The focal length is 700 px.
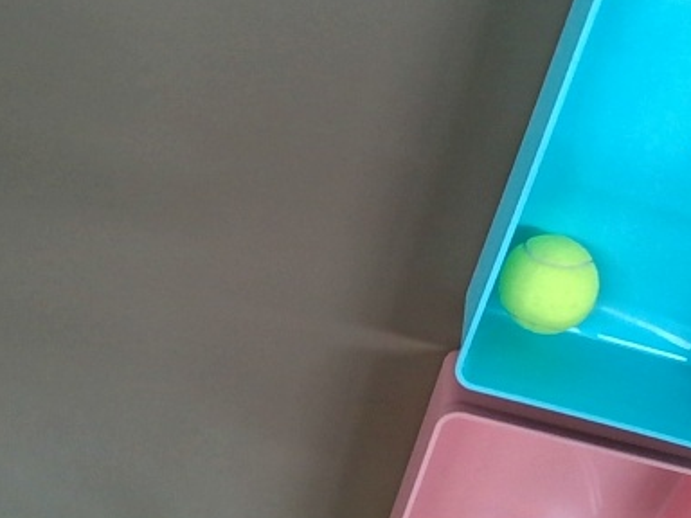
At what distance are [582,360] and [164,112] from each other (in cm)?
33.7

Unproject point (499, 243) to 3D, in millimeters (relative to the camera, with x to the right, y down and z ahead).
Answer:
(91, -9, 410)

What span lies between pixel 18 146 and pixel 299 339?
0.800ft

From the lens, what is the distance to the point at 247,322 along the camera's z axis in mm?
539

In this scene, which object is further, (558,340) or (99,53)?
(558,340)

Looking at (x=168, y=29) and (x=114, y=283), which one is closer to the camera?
(x=168, y=29)

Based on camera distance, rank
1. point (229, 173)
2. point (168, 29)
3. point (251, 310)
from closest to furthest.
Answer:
point (168, 29) → point (229, 173) → point (251, 310)

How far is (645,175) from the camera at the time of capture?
1.531 ft

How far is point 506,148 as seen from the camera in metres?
0.47

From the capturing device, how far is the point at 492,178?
1.565 feet

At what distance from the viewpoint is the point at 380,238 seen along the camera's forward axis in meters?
0.50

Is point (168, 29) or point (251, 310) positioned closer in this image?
point (168, 29)

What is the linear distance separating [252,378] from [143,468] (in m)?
0.14

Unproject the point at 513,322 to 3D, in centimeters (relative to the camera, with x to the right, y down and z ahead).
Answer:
(12.4, 4.7, 50.9)

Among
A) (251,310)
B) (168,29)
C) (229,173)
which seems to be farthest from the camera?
(251,310)

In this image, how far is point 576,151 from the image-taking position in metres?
0.47

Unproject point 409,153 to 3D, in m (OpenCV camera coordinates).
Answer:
(0.043, -0.071, 0.476)

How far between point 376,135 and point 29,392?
0.37 m

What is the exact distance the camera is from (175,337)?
55.1cm

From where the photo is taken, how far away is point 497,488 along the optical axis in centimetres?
57.0

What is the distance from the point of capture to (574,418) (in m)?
0.46

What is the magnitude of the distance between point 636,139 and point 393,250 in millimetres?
179

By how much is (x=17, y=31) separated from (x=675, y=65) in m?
0.42
